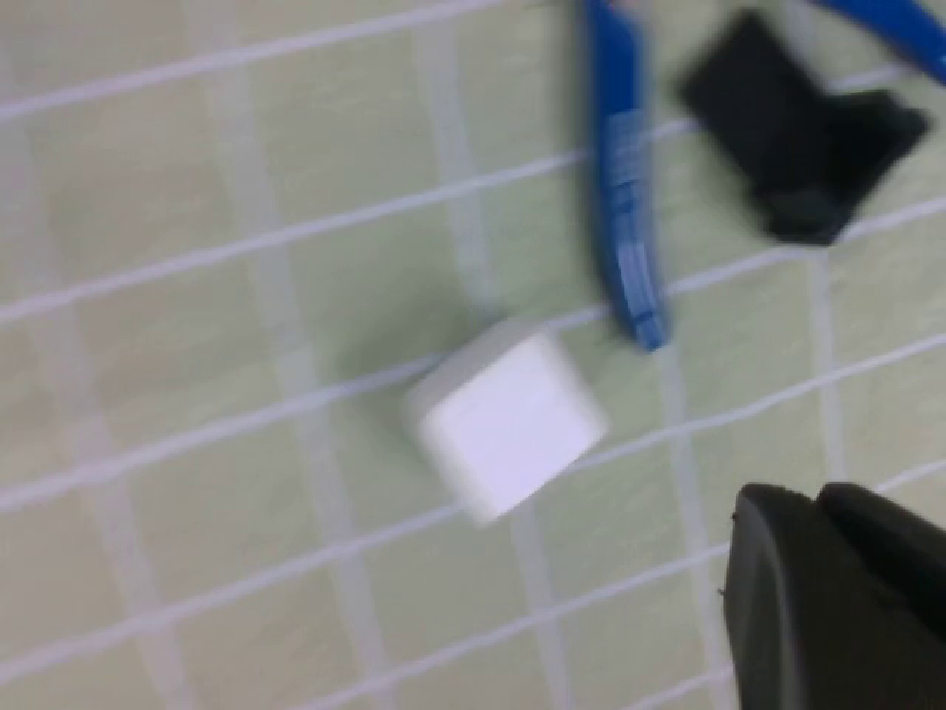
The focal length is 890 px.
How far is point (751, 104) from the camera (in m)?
0.24
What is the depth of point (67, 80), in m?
0.20
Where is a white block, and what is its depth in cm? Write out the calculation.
Pixel: (507, 419)
Endpoints: (458, 351), (551, 481)
Size in the image = sqrt((551 - 458)**2 + (481 - 351)**2) = 160 px
Physical size ~ 4.0 cm
Distance from the camera = focal length * physical size / size in the image = 890 * 4.0 / 160 = 22.2 cm
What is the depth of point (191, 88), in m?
0.20
